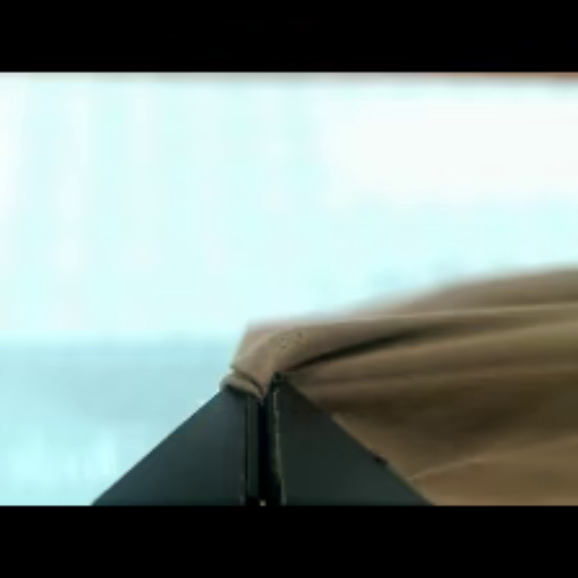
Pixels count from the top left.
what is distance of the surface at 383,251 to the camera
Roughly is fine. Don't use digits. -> Seventy-two centimetres.
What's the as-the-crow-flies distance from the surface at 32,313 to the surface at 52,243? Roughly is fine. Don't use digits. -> Eight centimetres.
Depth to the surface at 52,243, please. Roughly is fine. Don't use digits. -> Sixty-seven centimetres.
